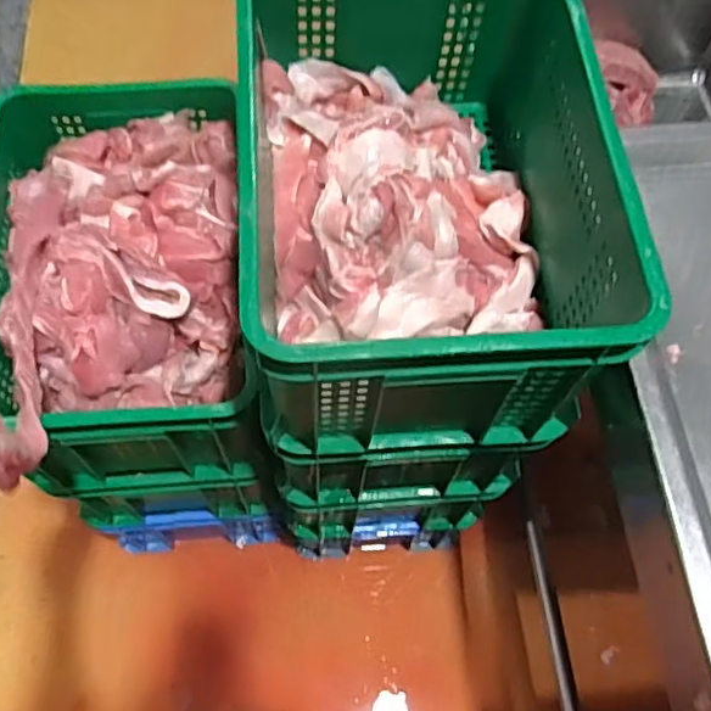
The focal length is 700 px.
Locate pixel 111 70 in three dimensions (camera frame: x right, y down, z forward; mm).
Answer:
(-662, -771, 1884)

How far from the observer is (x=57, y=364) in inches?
32.88

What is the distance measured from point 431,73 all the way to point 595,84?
29.1 cm

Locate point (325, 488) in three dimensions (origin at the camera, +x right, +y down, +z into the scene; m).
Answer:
(-0.043, 0.190, 0.978)

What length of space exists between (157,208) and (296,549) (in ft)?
2.586

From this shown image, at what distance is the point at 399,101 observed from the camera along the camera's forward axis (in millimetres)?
937

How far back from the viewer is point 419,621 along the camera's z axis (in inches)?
54.17

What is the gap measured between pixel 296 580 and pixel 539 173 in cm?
93.5

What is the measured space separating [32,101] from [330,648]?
3.532ft

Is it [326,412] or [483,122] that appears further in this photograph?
[483,122]

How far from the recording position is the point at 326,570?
4.600ft

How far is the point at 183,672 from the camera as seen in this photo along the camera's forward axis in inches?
51.78

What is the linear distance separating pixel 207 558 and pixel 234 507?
28.6 cm

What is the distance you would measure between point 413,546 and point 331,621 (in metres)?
0.221

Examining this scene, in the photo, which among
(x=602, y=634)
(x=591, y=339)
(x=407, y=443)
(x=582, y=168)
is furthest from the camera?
(x=602, y=634)

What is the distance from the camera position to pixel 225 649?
133.7 centimetres

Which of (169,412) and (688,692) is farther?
(169,412)

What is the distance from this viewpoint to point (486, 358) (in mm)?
564

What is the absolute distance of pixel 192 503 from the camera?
1.209 metres

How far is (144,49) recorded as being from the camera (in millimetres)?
1902

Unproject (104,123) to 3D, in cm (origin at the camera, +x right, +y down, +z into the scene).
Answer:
(-36.6, -33.6, 101.0)

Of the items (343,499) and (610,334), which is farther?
(343,499)

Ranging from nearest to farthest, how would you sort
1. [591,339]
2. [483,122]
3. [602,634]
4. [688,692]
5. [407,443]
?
[591,339] → [688,692] → [407,443] → [483,122] → [602,634]
